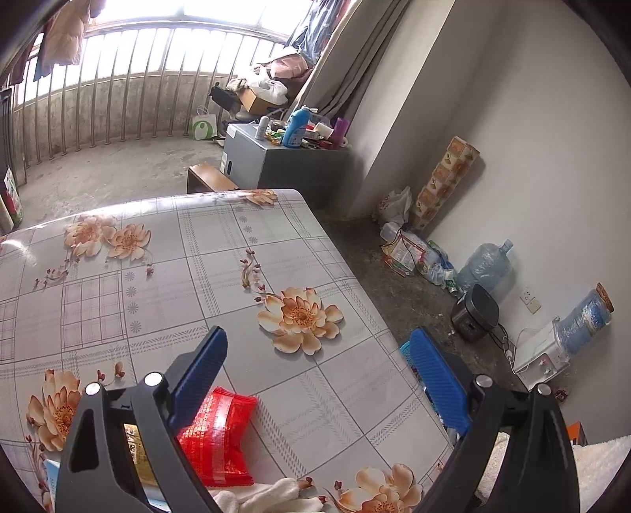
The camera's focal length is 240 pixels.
Input: Is the distance from the camera to the spot at (200, 138) smaller than the distance from the camera to the spot at (340, 162)? Return a boolean.
Output: False
Input: How far is the spot at (410, 191) from where the picture was taken?
Output: Roughly 1.55 meters.
Input: Tell me how far it is between the spot at (200, 138) and the spot at (410, 191).
Output: Roughly 1.73 meters.
Input: What's the distance from my viewpoint to the spot at (445, 390)?
Output: Roughly 0.07 meters.
Input: depth of the spot at (264, 115)
Output: Roughly 1.28 meters.
Input: Depth check: is the spot at (329, 333) in front of the spot at (466, 92) from the camera's point of view? Return a boolean.
Output: True
Input: need distance the spot at (445, 390) to the spot at (264, 115)
Output: Roughly 1.60 meters.
Input: What's the straight distance from the spot at (329, 333) over to the spot at (340, 162)?
Output: Roughly 1.15 meters.
